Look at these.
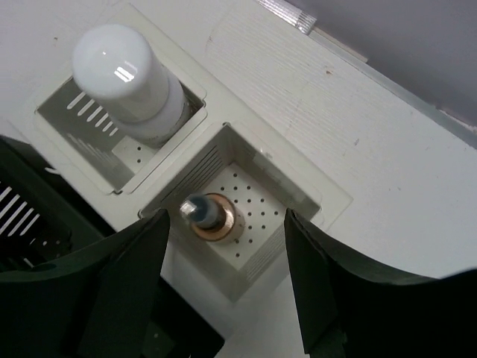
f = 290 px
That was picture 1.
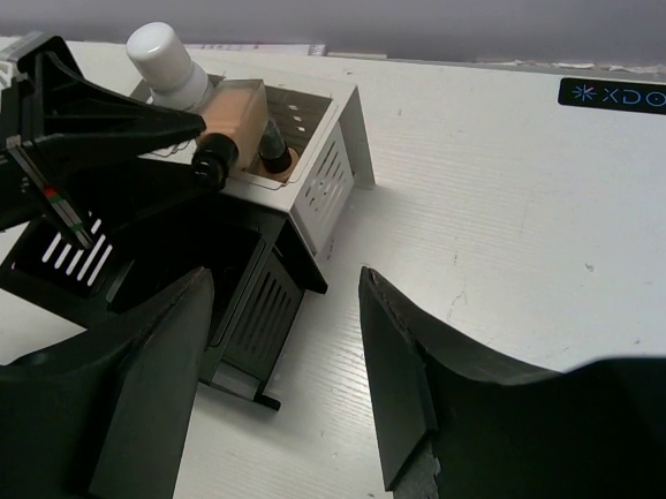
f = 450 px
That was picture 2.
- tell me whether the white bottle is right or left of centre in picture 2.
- left
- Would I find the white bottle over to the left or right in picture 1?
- left
